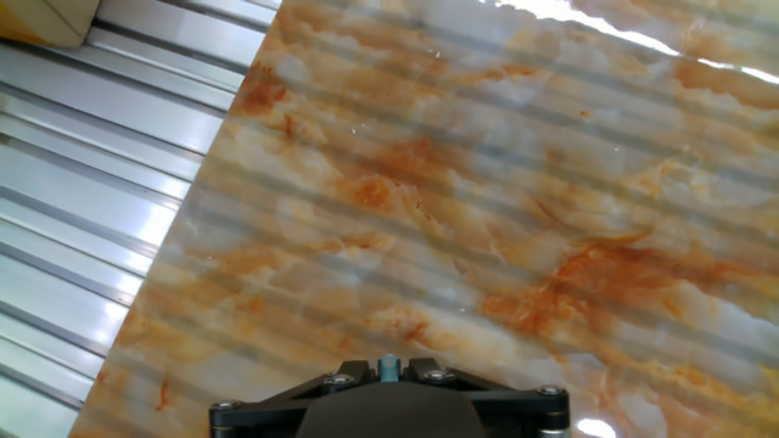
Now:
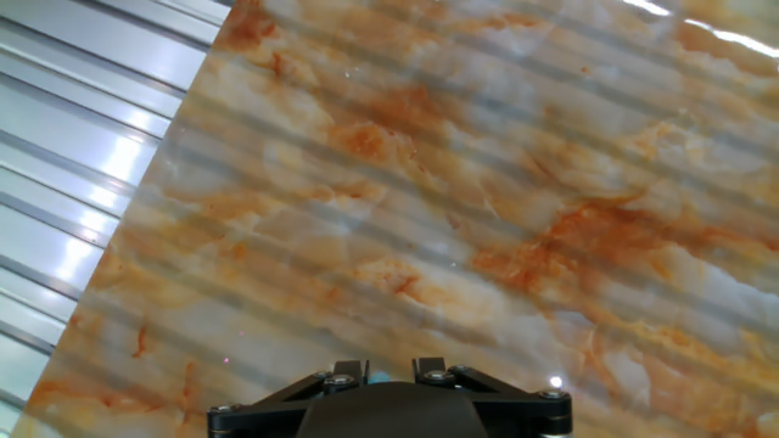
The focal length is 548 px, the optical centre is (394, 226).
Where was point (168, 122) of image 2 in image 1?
[189, 185]
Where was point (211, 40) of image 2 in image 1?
[227, 107]
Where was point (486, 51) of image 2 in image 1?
[485, 102]
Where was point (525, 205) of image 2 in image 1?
[531, 248]
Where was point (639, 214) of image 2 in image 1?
[647, 253]
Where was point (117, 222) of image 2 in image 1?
[142, 281]
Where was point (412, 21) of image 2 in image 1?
[414, 77]
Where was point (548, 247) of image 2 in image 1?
[556, 289]
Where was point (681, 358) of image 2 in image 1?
[699, 398]
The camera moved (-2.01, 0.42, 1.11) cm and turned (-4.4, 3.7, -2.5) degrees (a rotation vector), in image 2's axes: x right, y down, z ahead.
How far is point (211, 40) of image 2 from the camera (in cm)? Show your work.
Same point in image 1: (227, 107)
Lens distortion: small
Corrected for the turn = (227, 107) rotated by (4.4, -3.7, 2.5) degrees = (190, 51)
Disparity in x = 190 - 211 = -21 px
Pixels from centre = 190 - 394 = -204 px
Depth = (focal length * move right - pixels from centre * move ahead) / disparity = (548 * (-2.01) - (-204) * 1.11) / (-21) = (-1101.48 - (-226.44)) / (-21) = -875.04 / (-21) = 41.7 cm
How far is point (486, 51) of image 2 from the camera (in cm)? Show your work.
Same point in image 1: (485, 102)
Lens distortion: small
Corrected for the turn = (485, 102) rotated by (4.4, -3.7, 2.5) degrees = (457, 62)
Disparity in x = 457 - 486 = -29 px
Pixels from centre = 457 - 394 = 63 px
Depth = (focal length * move right - pixels from centre * move ahead) / disparity = (548 * (-2.01) - 63 * 1.11) / (-29) = (-1101.48 - 69.93) / (-29) = -1171.41 / (-29) = 40.4 cm
